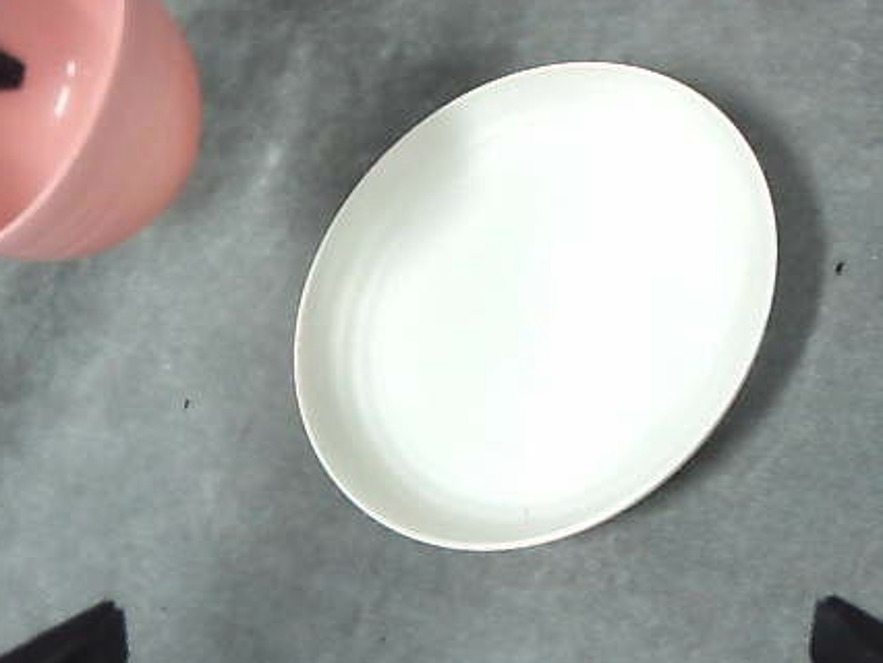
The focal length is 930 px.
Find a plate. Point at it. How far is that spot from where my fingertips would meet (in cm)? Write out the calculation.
Where the fingertips would meet: at (476, 629), depth ≈ 12.3 cm
Plate: at (537, 295), depth ≈ 37.2 cm
Ahead = object depth - fingertip depth = 37.2 - 12.3 = 24.9 cm
Right of the fingertips ≈ 2.7 cm
Down from the fingertips ≈ -7.4 cm
Total distance = sqrt(ahead^2 + right^2 + down^2) = sqrt(24.9^2 + 2.7^2 + (-7.4)^2) = 26.1 cm
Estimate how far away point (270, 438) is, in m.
0.423
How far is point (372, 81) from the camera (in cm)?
46.7
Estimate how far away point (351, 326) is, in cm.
40.1
